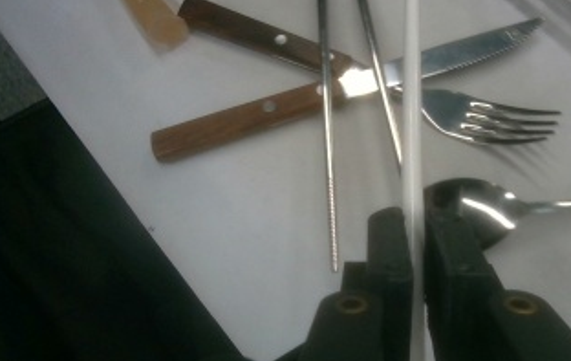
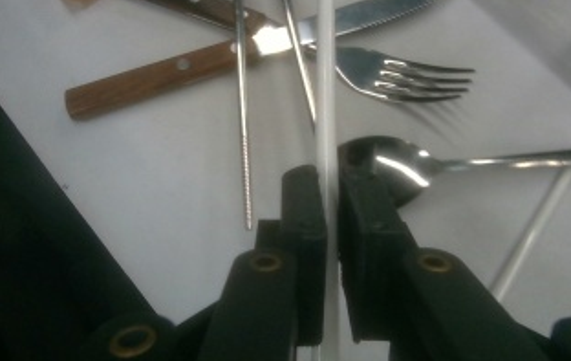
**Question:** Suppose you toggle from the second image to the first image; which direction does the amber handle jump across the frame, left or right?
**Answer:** Right

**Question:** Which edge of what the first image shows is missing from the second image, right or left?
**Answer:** Left

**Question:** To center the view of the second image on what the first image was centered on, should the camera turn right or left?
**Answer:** Left

